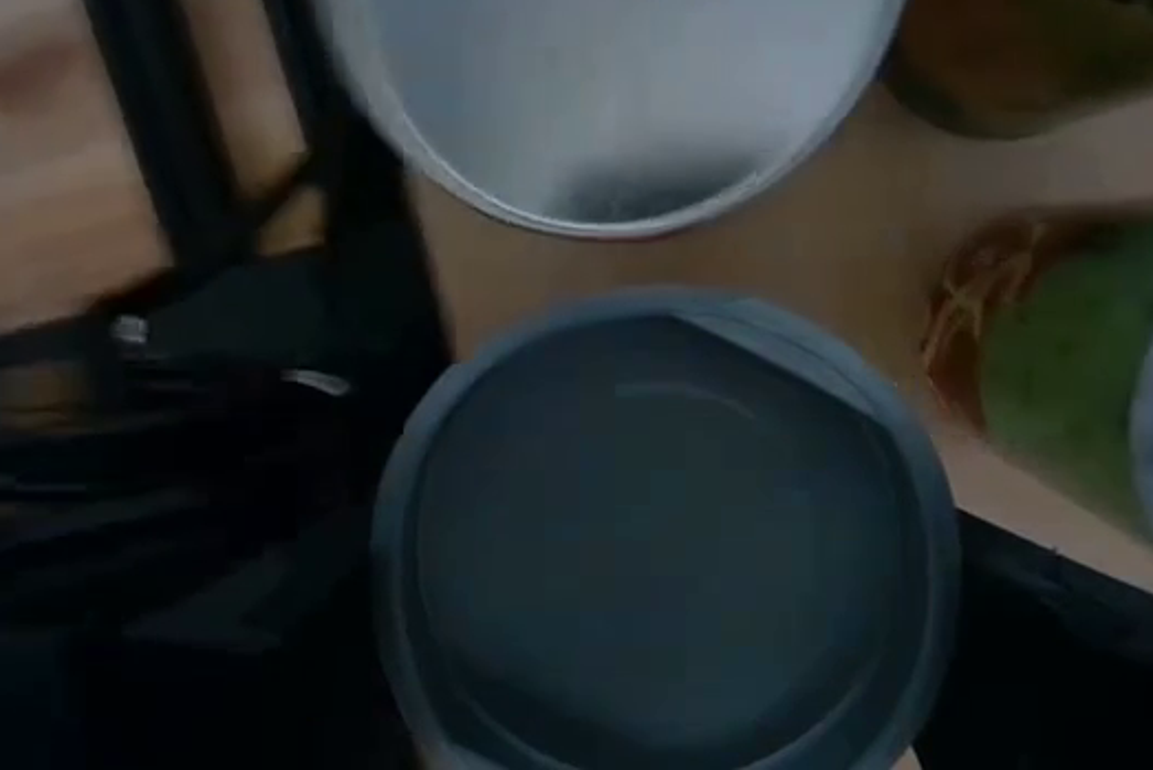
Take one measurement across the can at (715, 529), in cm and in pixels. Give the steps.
Actual size: about 6.4 cm
Edge pixels: (375, 529), (955, 529)
Size in the image = 955 - 375 = 580 px
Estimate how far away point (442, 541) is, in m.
0.088
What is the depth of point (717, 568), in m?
0.089
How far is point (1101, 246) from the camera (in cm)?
12.4
